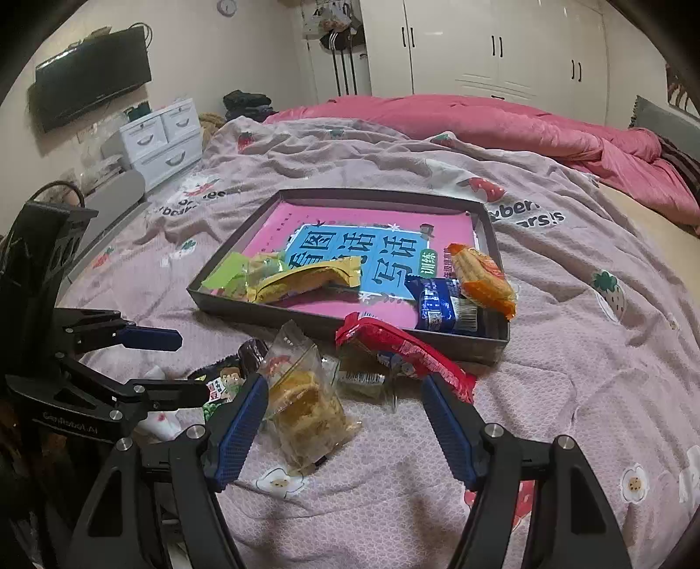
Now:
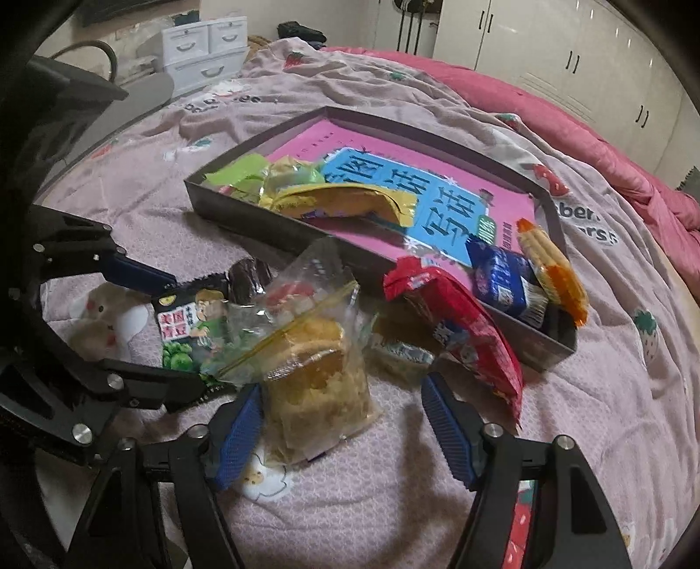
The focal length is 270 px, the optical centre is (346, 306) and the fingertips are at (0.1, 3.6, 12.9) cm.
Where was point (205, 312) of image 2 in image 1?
[228, 382]
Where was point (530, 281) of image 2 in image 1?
[460, 297]
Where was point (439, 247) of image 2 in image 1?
[387, 292]
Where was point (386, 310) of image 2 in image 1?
[347, 353]
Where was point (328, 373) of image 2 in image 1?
[311, 404]
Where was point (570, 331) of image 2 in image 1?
[504, 325]
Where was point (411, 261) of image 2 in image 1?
[353, 316]
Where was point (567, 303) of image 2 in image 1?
[491, 305]
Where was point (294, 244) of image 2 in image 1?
[279, 322]
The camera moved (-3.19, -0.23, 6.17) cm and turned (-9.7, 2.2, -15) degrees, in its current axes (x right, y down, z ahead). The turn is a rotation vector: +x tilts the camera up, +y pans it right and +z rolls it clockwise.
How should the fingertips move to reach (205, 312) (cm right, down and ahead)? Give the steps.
Same point in image 1: (228, 382)
Lens distortion: too large to triangulate
Estimated depth: about 13.1 cm
Right of the camera: about -7.6 cm
Down from the camera: about 0.3 cm
From the fingertips = (right, down, depth) - fingertips = (-7.6, 0.3, 13.1) - (0.1, 3.6, 12.9) = (-7.7, -3.3, 0.2) cm
Would closing now pinch that exact spot? no
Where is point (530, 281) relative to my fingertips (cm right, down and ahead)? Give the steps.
Same point in image 1: (460, 297)
Lens distortion: too large to triangulate
Estimated depth: about 14.8 cm
Right of the camera: about 12.3 cm
Down from the camera: about -1.6 cm
From the fingertips = (right, down, depth) - fingertips = (12.3, -1.6, 14.8) - (0.1, 3.6, 12.9) = (12.2, -5.2, 1.9) cm
Would closing now pinch that exact spot? no
